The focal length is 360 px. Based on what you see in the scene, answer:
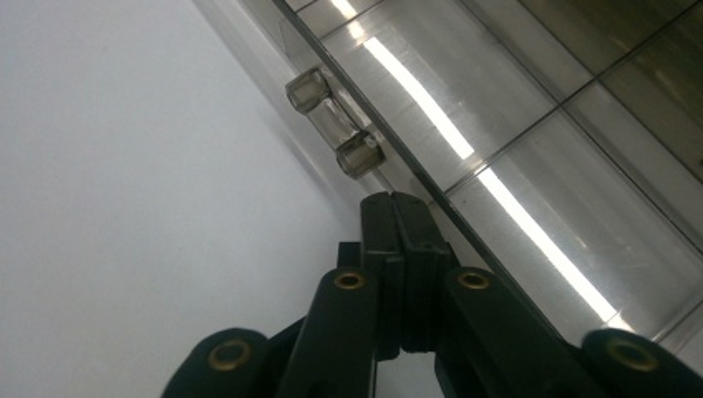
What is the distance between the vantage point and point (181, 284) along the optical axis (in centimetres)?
10.7

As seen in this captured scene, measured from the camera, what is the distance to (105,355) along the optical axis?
0.10 m

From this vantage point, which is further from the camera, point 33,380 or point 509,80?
point 509,80

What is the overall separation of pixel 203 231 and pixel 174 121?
0.04 meters

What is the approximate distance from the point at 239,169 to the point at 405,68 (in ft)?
0.22

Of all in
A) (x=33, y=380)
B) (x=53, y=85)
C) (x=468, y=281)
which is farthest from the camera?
(x=53, y=85)

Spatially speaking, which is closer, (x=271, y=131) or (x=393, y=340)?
(x=393, y=340)

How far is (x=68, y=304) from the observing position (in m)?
0.10

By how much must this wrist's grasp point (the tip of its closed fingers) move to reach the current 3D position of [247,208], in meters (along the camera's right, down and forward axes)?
(-0.041, -0.004, 0.001)

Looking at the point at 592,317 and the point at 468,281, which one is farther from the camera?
the point at 592,317

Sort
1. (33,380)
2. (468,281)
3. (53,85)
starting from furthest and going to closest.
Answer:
(53,85) > (33,380) > (468,281)

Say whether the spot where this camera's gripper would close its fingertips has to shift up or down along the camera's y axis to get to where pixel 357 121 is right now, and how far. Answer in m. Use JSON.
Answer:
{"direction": "up", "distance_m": 0.028}

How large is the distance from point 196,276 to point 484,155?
0.10 meters

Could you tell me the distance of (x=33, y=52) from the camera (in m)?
0.12

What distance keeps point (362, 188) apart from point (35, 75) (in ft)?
0.38

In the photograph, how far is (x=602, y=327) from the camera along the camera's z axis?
0.11m

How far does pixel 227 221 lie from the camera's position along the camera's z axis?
0.368ft

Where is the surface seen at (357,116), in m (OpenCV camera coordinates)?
(0.002, -0.023, 0.101)

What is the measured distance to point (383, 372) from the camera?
0.10m

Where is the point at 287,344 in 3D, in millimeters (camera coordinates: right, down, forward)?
(-10, 23, 58)

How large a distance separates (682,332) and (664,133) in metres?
0.07

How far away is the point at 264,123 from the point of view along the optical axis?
12.1 centimetres

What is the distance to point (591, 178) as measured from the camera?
0.399 ft

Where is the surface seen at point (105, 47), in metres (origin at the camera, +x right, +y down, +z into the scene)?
(-0.086, -0.053, 0.126)

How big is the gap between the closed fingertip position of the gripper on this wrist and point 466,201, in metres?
0.03

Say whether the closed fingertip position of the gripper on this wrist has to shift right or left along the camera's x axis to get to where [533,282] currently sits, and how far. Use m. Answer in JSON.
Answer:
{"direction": "right", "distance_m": 0.048}

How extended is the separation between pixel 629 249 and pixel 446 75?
8.4 cm
